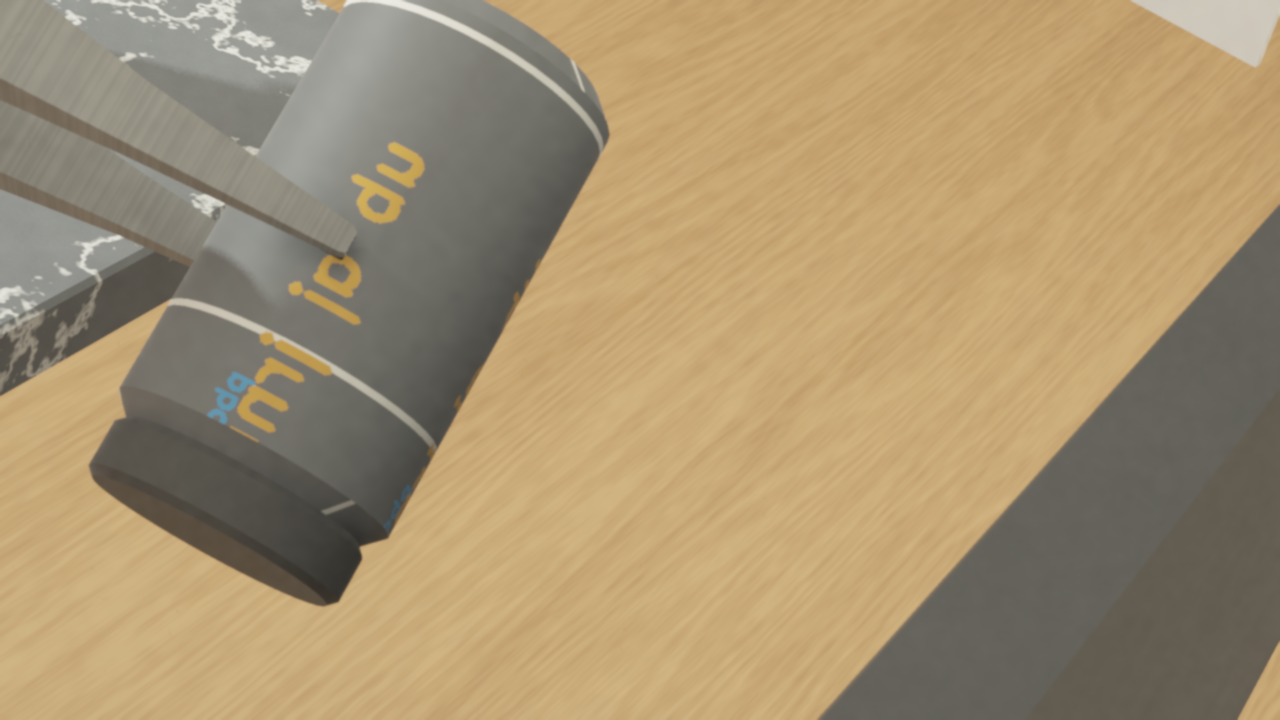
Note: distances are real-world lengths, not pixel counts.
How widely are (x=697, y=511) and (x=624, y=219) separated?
485 mm

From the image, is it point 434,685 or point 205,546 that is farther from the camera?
point 434,685

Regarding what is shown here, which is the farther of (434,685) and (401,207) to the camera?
(434,685)

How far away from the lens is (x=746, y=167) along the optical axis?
2.994 metres

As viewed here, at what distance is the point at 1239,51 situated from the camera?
3.379 ft

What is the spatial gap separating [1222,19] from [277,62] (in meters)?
0.356

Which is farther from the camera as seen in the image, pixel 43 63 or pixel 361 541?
pixel 361 541

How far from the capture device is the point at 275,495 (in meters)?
0.580

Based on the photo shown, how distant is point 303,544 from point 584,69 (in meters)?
2.521

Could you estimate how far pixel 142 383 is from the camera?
23.25 inches

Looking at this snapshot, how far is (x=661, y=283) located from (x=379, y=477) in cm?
215.6

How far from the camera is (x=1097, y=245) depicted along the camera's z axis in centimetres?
307.6

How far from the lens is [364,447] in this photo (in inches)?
23.11

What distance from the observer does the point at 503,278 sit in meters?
0.608

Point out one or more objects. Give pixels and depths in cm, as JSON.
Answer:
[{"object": "jar", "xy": [377, 340], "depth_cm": 58.7}]

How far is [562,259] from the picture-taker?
2728 millimetres

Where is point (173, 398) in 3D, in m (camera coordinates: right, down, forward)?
(-0.100, 0.008, 0.582)

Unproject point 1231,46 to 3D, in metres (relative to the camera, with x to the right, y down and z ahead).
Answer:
(0.225, -0.119, 1.031)
